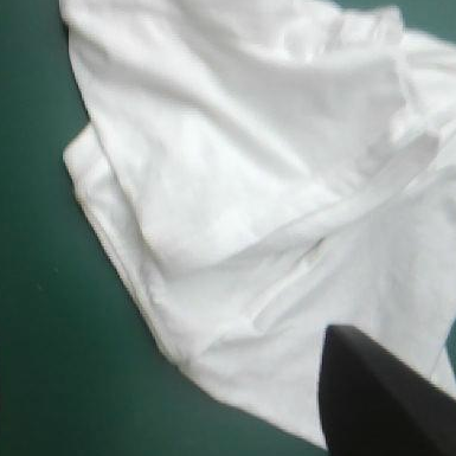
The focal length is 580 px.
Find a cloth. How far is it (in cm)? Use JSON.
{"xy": [278, 155], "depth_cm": 34.8}
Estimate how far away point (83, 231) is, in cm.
33.4
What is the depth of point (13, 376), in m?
0.318
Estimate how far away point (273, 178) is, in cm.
34.6
